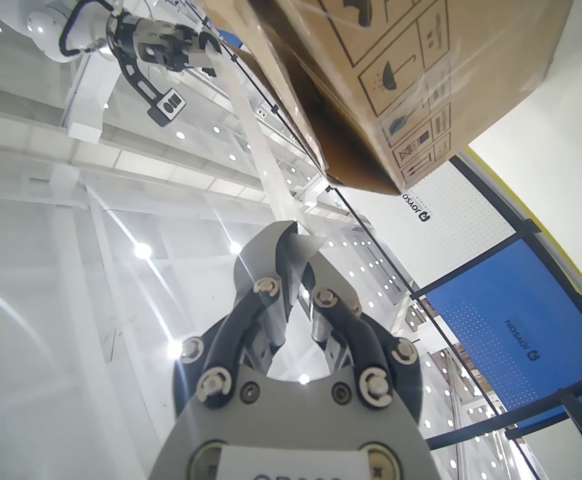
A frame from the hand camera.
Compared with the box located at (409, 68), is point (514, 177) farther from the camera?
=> Yes.
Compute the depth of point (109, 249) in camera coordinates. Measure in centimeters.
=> Around 382.3 cm.
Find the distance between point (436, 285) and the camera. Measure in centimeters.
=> About 206.1 cm from the camera.
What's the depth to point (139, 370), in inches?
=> 132.2 in.
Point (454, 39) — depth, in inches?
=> Looks like 4.0 in.
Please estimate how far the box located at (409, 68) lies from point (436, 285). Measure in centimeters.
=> Approximately 239.5 cm.
